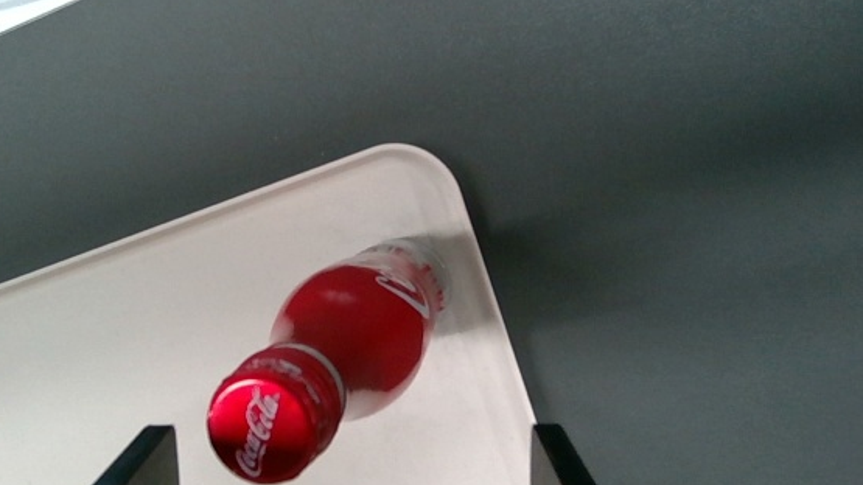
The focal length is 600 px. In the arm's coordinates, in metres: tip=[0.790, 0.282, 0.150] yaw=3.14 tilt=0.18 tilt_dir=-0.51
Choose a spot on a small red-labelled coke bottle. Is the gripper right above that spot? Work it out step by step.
Small red-labelled coke bottle: at (352, 331)
Spot straight below the gripper: (357, 420)
Gap right in the picture ≈ -0.002 m
Gap up in the picture ≈ 0.024 m
Picture right, in the arm's axes = (cos(yaw), sin(yaw)) = (cos(3.14), sin(3.14)) = (-1.000, 0.002)
Picture up, in the arm's axes = (-sin(yaw), cos(yaw)) = (-0.002, -1.000)
Move = gap right * picture right + gap up * picture up = -0.002 * (-1.000, 0.002) + 0.024 * (-0.002, -1.000) = (0.002, -0.024) m
New position = tip + move = (0.790, 0.282) + (0.002, -0.024) = (0.792, 0.258) m
Distance to move = sqrt(0.002^2 + (-0.024)^2) = 0.024 m
Lined up (within 0.02 m)? 0.024 >= 0.02, so no
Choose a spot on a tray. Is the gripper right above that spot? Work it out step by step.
Tray: at (16, 386)
Spot straight below the gripper: (357, 420)
Gap right in the picture ≈ -0.236 m
Gap up in the picture ≈ -0.041 m (as if seen from straight overhead; perspective puts the point's pixel above the landing spot)
Picture right, in the arm's axes = (cos(yaw), sin(yaw)) = (cos(3.14), sin(3.14)) = (-1.000, 0.002)
Picture up, in the arm's axes = (-sin(yaw), cos(yaw)) = (-0.002, -1.000)
Move = gap right * picture right + gap up * picture up = -0.236 * (-1.000, 0.002) + (-0.041) * (-0.002, -1.000) = (0.236, 0.041) m
New position = tip + move = (0.790, 0.282) + (0.236, 0.041) = (1.026, 0.323) m
Distance to move = sqrt(0.236^2 + 0.041^2) = 0.240 m
Lined up (within 0.02 m)? 0.240 >= 0.02, so no
